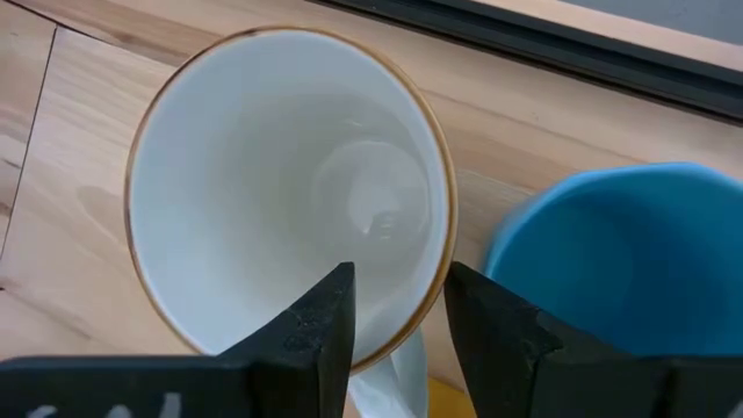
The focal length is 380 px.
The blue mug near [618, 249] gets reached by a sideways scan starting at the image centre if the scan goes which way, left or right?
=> Right
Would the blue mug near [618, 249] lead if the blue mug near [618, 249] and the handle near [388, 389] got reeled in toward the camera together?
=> No
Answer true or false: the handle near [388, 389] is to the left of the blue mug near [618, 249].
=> True
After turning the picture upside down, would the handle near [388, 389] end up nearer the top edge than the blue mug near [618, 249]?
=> Yes
